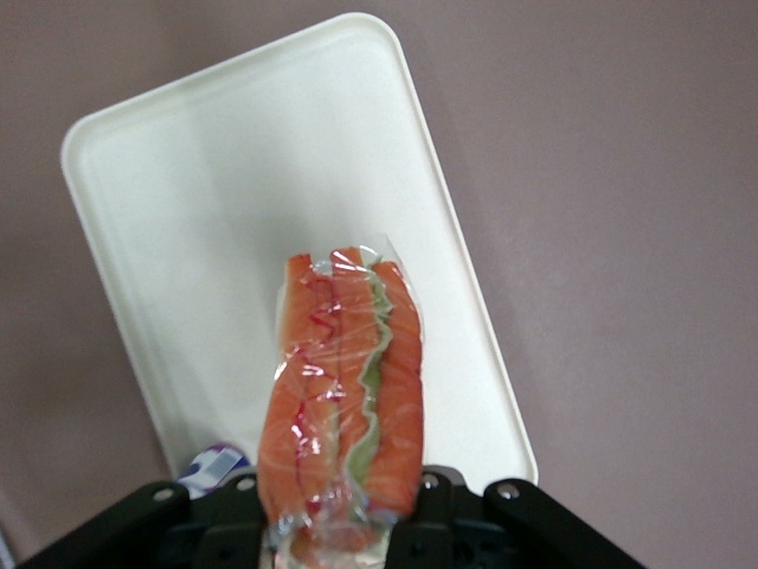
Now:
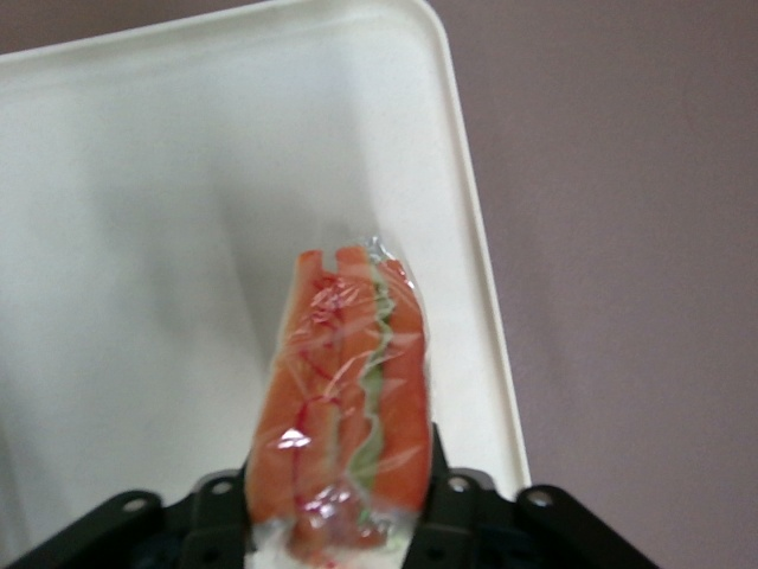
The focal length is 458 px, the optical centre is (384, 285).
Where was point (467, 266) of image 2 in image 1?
[435, 189]
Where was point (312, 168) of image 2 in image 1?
[326, 140]
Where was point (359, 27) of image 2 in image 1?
[345, 44]
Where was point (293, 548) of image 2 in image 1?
moved
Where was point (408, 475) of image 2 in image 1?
moved
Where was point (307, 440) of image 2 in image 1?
moved
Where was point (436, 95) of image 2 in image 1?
[400, 80]
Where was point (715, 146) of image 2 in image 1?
[597, 84]
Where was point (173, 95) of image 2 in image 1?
[234, 107]
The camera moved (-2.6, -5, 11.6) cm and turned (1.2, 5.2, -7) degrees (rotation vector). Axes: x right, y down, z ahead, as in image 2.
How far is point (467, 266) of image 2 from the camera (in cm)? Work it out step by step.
Same point in image 1: (435, 189)
Lens distortion: small
Corrected for the turn = (435, 189) rotated by (-1.2, -5.2, 7) degrees = (404, 204)
Parallax in x = 404 - 467 = -63 px
Pixels from centre = 404 - 384 = 20 px
Depth = (focal length × move right - pixels from centre × move ahead) / parallax = (458 × (-2.6) - 20 × 11.6) / (-63) = (-1190.8 - 232) / (-63) = -1422.8 / (-63) = 22.6 cm
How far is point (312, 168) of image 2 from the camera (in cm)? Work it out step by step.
Same point in image 1: (326, 140)
Lens distortion: small
Corrected for the turn = (326, 140) rotated by (-1.2, -5.2, 7) degrees = (302, 140)
Parallax in y = 140 - 168 = -28 px
Pixels from centre = 140 - 285 = -145 px
Depth = (focal length × move down - pixels from centre × move ahead) / parallax = (458 × (-5) - (-145) × 11.6) / (-28) = (-2290 - (-1682)) / (-28) = -608 / (-28) = 21.7 cm
